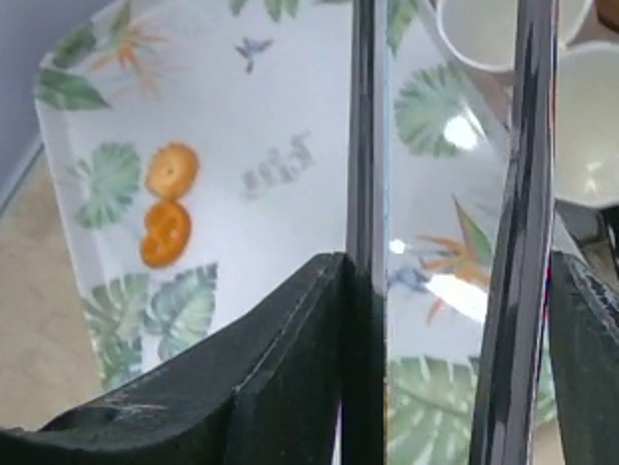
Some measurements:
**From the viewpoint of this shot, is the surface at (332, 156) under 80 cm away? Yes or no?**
Yes.

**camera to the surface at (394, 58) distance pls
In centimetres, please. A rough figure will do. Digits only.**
53

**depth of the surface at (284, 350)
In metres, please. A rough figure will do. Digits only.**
0.10

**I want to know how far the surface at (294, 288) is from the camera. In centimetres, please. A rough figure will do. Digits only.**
13

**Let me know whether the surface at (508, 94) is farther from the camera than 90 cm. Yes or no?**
No.

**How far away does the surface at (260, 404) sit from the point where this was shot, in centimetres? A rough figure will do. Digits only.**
8

